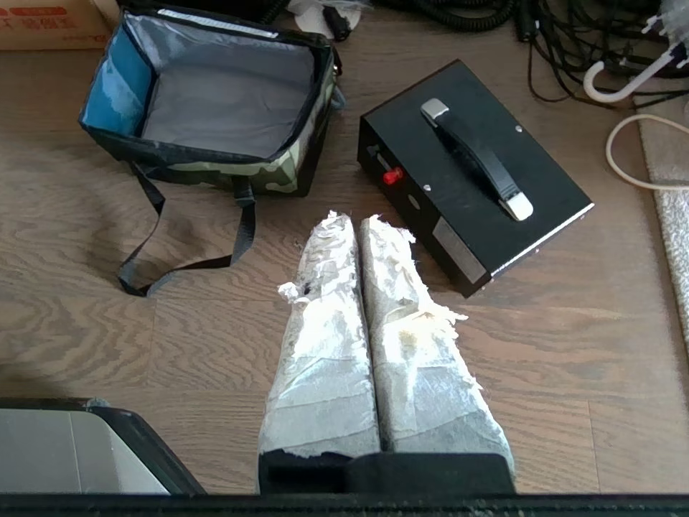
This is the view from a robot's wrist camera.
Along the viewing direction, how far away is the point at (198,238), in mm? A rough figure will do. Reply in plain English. The point at (198,238) sits about 717 millimeters away.
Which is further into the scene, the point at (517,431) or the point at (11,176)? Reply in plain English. That's the point at (11,176).
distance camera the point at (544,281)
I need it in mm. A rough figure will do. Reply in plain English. That's 705 millimeters.
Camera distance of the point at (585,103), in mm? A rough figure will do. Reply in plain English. Estimated at 801 millimeters.
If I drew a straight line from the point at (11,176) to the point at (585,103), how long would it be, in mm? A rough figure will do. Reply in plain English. Close to 980 millimeters.
